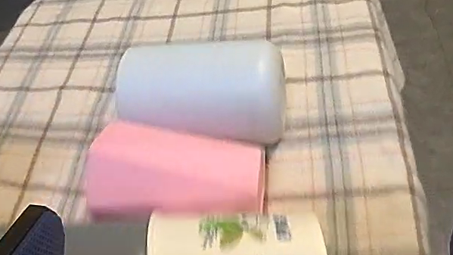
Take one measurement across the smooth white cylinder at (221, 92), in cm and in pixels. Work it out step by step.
Actual size ≈ 10.8 cm
Edge pixels: (114, 92), (285, 92)
Size in the image = 285 - 114 = 171 px
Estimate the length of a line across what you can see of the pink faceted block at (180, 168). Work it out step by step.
Actual size ≈ 10.2 cm
Edge pixels: (84, 170), (266, 167)
Size in the image = √((266 - 84)² + (170 - 167)²) = 182 px
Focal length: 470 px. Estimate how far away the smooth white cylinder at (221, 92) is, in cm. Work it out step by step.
Distance from the camera = focal length × actual size / size in the image = 470 × 10.8 / 171 = 29.7 cm
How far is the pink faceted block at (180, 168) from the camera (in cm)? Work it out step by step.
Distance from the camera = focal length × actual size / size in the image = 470 × 10.2 / 182 = 26.3 cm
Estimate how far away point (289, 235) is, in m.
0.208
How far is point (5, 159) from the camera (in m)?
0.341
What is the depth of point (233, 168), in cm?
24.9
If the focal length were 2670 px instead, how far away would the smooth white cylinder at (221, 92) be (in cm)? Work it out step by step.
Distance from the camera = focal length × actual size / size in the image = 2670 × 10.8 / 171 = 168.6 cm
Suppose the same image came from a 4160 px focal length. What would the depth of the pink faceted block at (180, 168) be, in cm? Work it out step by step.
Distance from the camera = focal length × actual size / size in the image = 4160 × 10.2 / 182 = 233.1 cm
